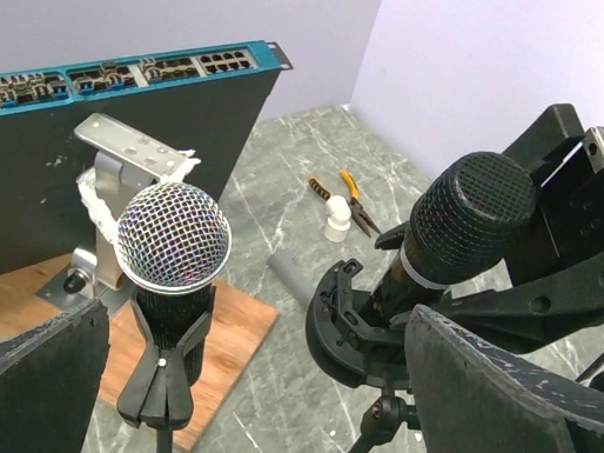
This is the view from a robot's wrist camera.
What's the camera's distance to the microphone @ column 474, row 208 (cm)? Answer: 20 cm.
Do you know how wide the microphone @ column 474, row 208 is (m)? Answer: 0.04 m.
